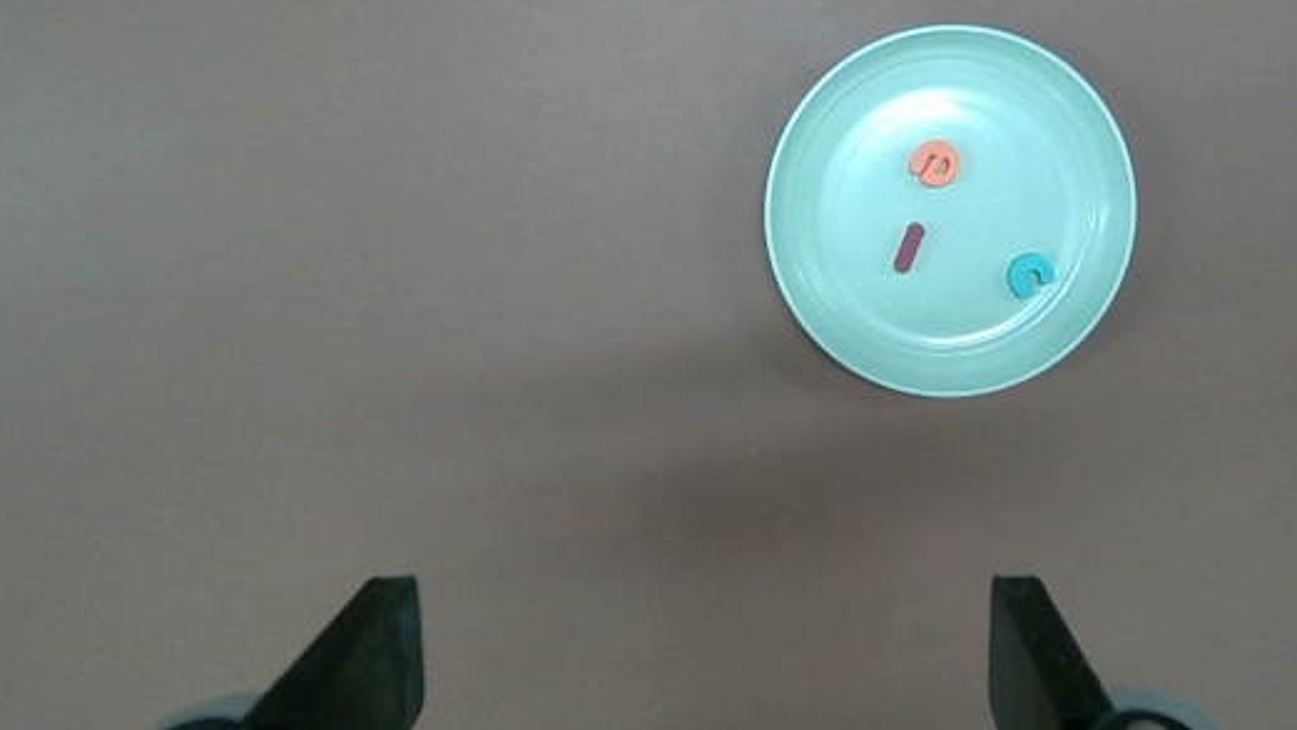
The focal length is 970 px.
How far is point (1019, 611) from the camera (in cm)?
13.5
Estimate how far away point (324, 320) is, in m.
0.541
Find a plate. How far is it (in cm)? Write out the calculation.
Position in the image: (1014, 232)
Edge pixels: (765, 210), (1136, 210)
Span in pixels = 1136 - 765 = 371 px
Real span ≈ 19.7 cm
Depth = focal length * real span / span in pixels = 970 * 19.7 / 371 = 51.5 cm
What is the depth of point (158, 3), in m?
0.527
